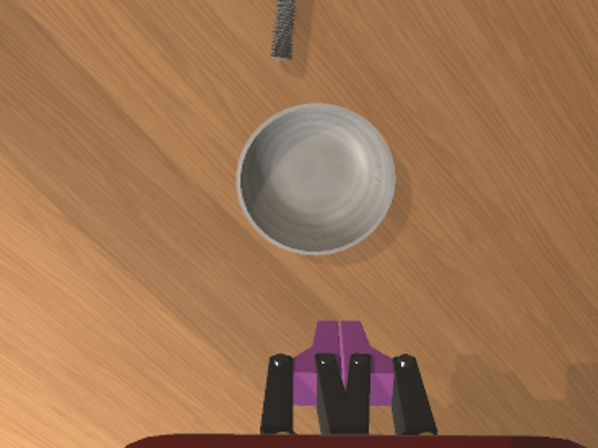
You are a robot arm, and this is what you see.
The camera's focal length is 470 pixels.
the bowl seen at (316, 179) z distance from camera	14 inches.
point (397, 83) z distance from camera	13 inches.
point (255, 34) z distance from camera	13 inches.
point (577, 317) z distance from camera	16 inches.
point (73, 179) z distance from camera	14 inches.
point (561, 140) z distance from camera	14 inches.
distance from camera to point (82, 366)	17 inches.
sensor-to-point (72, 57) distance	13 inches.
